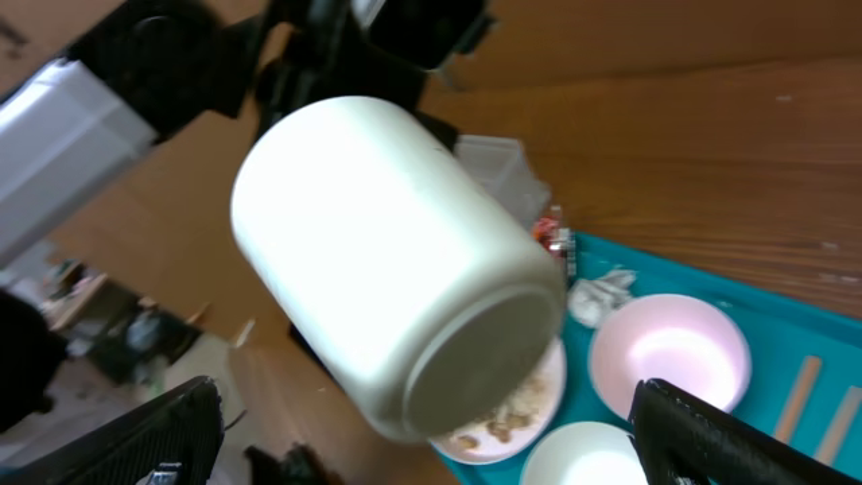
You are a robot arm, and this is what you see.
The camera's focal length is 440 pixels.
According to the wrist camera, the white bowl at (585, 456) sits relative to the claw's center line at 24.8 centimeters down.
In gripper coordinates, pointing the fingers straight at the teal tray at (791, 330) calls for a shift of 30.0 centimeters to the right and 14.5 centimeters down.
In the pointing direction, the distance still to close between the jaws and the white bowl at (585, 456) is 18.9 centimeters.
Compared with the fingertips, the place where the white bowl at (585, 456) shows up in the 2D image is lower.
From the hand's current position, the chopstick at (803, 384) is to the right.
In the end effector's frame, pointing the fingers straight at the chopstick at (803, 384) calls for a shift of 28.7 centimeters to the right and 16.6 centimeters down.
